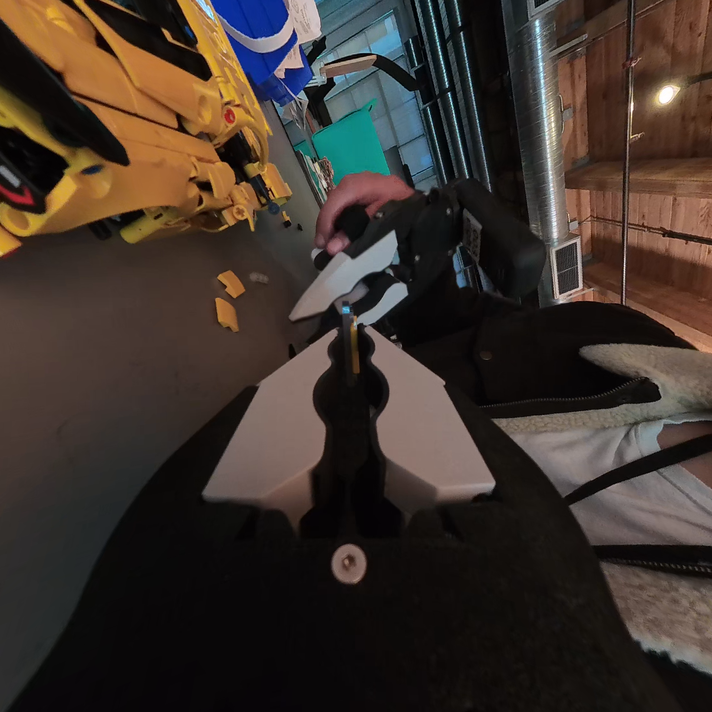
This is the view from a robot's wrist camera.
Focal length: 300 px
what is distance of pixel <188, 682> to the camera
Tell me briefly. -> 1.5 inches from the camera.
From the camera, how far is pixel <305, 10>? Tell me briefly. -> Around 19.3 inches.
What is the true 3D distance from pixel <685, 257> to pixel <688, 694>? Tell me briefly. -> 166.1 inches
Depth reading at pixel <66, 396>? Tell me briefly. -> Estimated at 3.5 inches.
